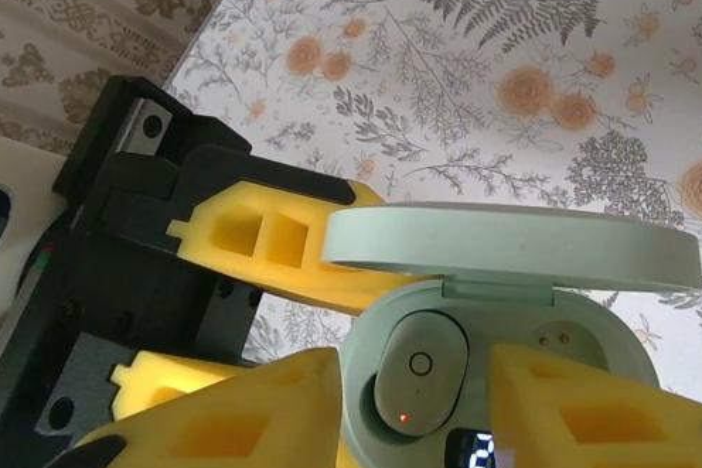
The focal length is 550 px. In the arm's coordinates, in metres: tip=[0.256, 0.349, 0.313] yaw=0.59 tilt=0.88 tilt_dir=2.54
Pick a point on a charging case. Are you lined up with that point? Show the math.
Charging case: at (505, 263)
Going straight down, the gripper lands at: (429, 370)
Gap right in the image: about 0.021 m
Gap up in the image: about 0.015 m
Image right, in the arm's axes = (cos(yaw), sin(yaw)) = (cos(0.59), sin(0.59)) = (0.831, 0.556)
Image up, in the arm's axes = (-sin(yaw), cos(yaw)) = (-0.556, 0.831)
Move = gap right * image right + gap up * image up = 0.021 * (0.831, 0.556) + 0.015 * (-0.556, 0.831) = (0.009, 0.024) m
Target = tip + move = (0.256, 0.349) + (0.009, 0.024) = (0.265, 0.373) m
Distance to move = sqrt(0.009^2 + 0.024^2) = 0.026 m
Lined up (within 0.02 m)? 0.026 >= 0.02, so no
